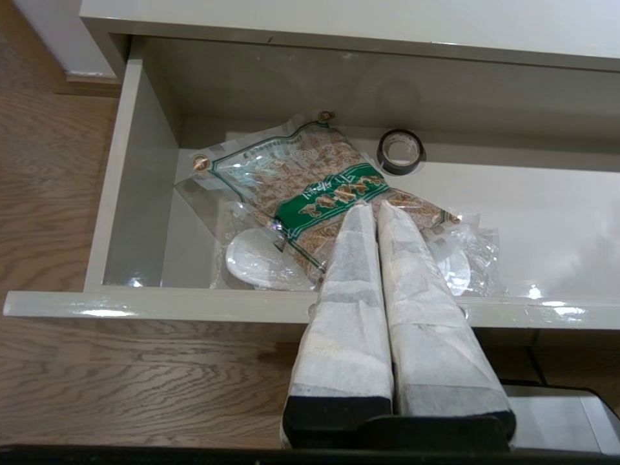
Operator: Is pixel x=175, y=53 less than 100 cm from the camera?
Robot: Yes.
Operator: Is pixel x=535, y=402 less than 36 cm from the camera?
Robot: No.
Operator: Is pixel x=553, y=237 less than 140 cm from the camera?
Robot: Yes.
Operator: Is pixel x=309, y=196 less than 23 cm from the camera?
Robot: No.
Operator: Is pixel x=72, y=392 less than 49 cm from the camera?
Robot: No.
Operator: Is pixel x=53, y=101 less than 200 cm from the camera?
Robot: Yes.
